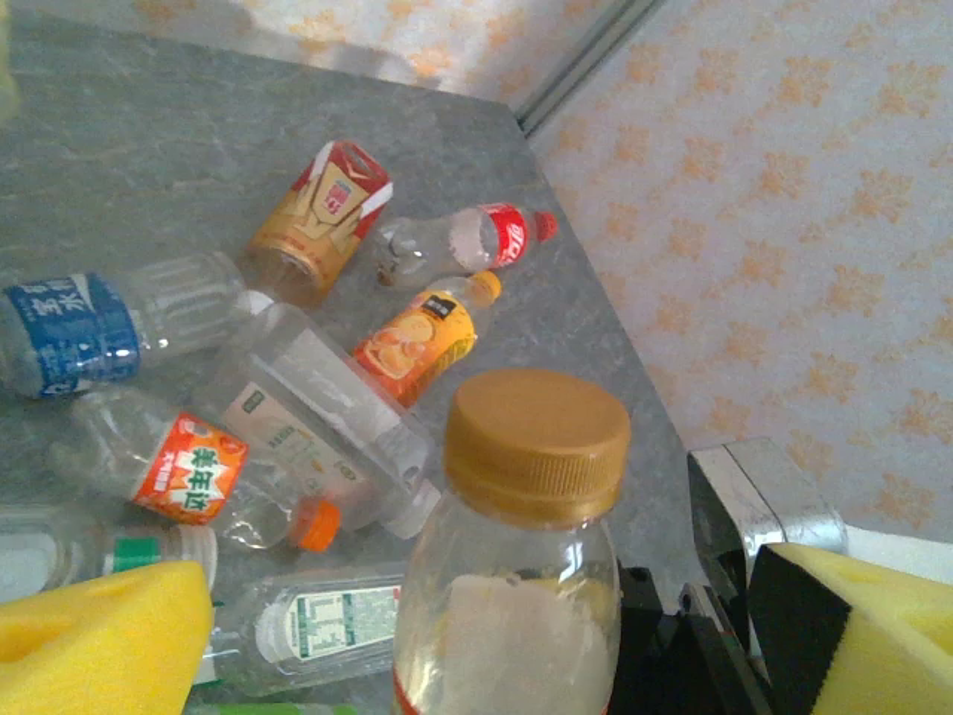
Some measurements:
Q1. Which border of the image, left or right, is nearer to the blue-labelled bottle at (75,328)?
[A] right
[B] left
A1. [B] left

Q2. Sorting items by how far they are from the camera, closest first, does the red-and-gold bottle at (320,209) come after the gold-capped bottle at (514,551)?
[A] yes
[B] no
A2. [A] yes

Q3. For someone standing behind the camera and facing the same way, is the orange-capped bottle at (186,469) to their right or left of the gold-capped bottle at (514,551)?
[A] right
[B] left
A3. [B] left

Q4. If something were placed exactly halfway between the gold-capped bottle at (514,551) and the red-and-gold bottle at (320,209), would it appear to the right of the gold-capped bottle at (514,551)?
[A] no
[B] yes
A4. [A] no

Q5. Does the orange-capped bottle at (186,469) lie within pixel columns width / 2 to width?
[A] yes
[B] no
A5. [B] no

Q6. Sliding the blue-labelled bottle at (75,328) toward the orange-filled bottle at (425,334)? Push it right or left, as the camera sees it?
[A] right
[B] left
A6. [A] right

